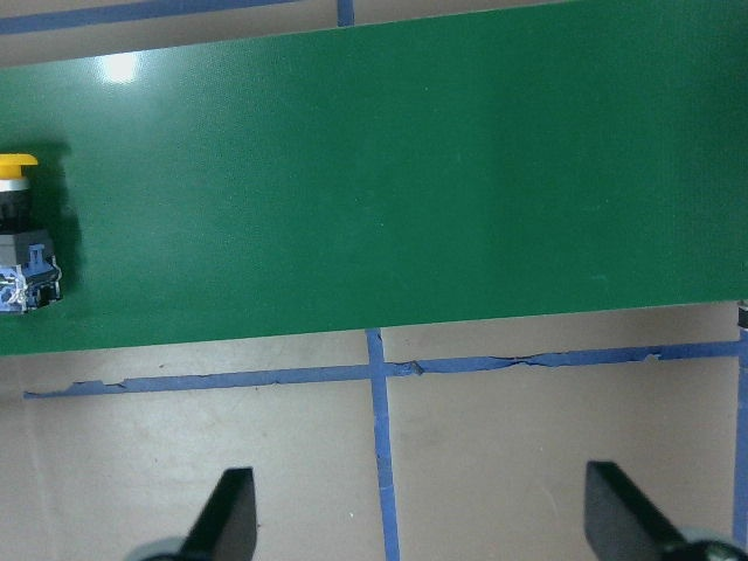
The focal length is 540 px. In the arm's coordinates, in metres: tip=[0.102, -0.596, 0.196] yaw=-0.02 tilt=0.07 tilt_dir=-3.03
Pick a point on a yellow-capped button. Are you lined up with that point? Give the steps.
Yellow-capped button: at (12, 163)
Spot straight below the gripper: (416, 338)
Error right in the picture ~ -0.198 m
Error up in the picture ~ 0.110 m
Picture right, in the arm's axes = (cos(yaw), sin(yaw)) = (cos(-0.02), sin(-0.02)) = (1.000, -0.020)
Picture up, in the arm's axes = (-sin(yaw), cos(yaw)) = (0.020, 1.000)
Move = error right * picture right + error up * picture up = -0.198 * (1.000, -0.020) + 0.110 * (0.020, 1.000) = (-0.196, 0.114) m
New position = tip + move = (0.102, -0.596) + (-0.196, 0.114) = (-0.094, -0.482) m
Length of the move = sqrt((-0.196)**2 + 0.114**2) = 0.227 m
Lined up (within 0.02 m)? 0.227 >= 0.02, so no
